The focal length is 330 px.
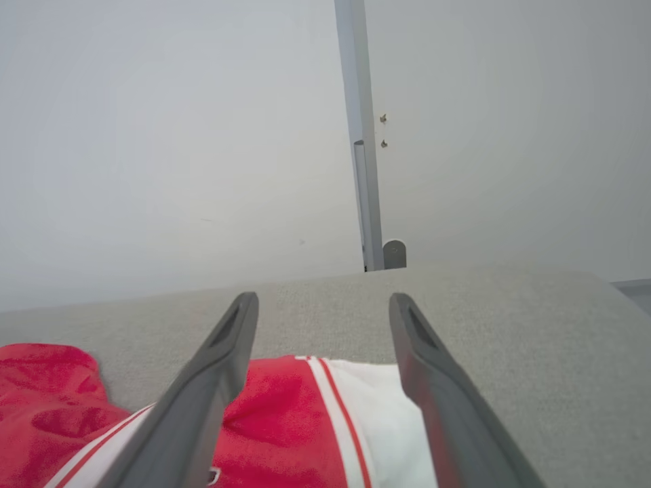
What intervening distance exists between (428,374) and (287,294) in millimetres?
304

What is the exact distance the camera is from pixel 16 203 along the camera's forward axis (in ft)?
1.639

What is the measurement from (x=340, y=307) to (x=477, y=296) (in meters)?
0.142

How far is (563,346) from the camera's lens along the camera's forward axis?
287mm

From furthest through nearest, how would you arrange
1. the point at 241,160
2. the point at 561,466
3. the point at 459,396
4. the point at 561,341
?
1. the point at 241,160
2. the point at 561,341
3. the point at 561,466
4. the point at 459,396

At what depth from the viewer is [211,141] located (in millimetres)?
473

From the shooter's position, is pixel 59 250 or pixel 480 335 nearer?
pixel 480 335

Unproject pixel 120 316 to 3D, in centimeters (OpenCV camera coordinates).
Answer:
(-23.5, 8.4, 37.5)

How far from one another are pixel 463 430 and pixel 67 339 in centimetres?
42.6

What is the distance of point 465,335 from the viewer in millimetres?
306

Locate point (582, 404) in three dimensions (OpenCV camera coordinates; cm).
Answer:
(18.8, 11.8, 24.2)

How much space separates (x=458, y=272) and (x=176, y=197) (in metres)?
0.416

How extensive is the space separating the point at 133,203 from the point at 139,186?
1.26 inches

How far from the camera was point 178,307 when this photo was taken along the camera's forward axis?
1.236ft

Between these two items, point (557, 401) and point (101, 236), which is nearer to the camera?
point (557, 401)

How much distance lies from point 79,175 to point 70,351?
0.295 meters

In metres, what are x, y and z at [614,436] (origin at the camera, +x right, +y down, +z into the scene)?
(0.197, 0.131, 0.222)

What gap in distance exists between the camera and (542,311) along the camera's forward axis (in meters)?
0.325

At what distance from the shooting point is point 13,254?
1.776 ft

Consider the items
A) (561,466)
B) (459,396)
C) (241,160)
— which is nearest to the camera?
(459,396)

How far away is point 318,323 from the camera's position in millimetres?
332

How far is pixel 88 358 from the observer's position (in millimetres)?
313
